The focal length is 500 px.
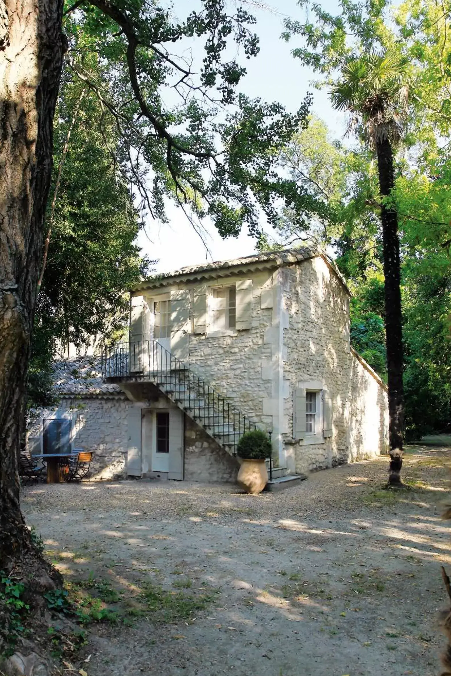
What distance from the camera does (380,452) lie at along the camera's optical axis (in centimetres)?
1865

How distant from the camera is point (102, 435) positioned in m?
14.5

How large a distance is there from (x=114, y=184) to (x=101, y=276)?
187 centimetres

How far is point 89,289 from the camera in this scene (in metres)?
10.6

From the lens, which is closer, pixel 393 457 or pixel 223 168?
pixel 223 168

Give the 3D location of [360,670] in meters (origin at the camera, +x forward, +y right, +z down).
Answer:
(3.34, 0.93, 2.30)

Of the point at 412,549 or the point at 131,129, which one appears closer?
the point at 412,549

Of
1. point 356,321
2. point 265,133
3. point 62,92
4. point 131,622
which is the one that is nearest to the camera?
point 131,622

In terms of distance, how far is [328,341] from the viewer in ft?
47.1

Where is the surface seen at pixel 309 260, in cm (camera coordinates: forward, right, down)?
(1354, 225, -205)

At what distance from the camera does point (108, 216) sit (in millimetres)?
10287

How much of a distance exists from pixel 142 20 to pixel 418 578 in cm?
734

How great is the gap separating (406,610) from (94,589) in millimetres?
2823

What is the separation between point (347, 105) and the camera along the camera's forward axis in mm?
11137

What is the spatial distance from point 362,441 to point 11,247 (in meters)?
15.4

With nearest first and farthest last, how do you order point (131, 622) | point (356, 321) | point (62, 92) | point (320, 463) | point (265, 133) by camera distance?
1. point (131, 622)
2. point (265, 133)
3. point (62, 92)
4. point (320, 463)
5. point (356, 321)

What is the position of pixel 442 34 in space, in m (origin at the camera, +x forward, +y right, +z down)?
(11.04, 4.60, -6.42)

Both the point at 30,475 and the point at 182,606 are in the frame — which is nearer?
the point at 182,606

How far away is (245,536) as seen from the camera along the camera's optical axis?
7.06m

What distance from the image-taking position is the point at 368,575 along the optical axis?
533 centimetres

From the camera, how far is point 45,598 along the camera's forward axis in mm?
3316

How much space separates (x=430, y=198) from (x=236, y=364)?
5686mm

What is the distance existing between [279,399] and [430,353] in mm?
10309
